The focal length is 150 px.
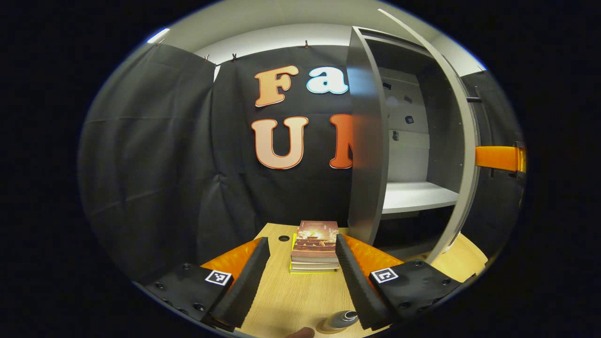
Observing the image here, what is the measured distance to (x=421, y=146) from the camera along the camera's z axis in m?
0.528

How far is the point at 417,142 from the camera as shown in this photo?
53.0cm

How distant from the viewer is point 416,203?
30.9 cm

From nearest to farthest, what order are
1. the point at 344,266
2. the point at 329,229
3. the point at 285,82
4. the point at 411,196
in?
the point at 344,266
the point at 411,196
the point at 329,229
the point at 285,82

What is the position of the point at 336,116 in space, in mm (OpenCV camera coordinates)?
(170, -327, 726)

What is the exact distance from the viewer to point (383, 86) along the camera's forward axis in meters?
0.505

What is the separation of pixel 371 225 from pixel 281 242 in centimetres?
50.3

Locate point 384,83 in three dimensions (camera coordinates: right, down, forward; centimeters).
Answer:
(36.9, -45.4, 50.1)

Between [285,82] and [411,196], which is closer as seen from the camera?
[411,196]

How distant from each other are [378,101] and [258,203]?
86.1 cm

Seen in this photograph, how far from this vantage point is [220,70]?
699mm

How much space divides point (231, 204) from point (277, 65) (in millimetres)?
1048

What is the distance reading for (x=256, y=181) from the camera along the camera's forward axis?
0.866 meters

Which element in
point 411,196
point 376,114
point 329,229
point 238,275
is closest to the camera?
point 238,275

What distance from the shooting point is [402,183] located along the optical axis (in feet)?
1.749

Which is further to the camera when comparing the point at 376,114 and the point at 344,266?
the point at 376,114

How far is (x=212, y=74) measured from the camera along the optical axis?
0.673 m

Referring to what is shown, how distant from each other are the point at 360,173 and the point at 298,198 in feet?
1.474

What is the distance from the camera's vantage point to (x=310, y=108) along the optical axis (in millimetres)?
751

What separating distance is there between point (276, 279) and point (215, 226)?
0.561m

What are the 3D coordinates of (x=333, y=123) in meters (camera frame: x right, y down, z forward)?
(0.154, -0.284, 0.736)

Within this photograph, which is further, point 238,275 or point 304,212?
point 304,212

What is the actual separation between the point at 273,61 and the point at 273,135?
1.934 feet
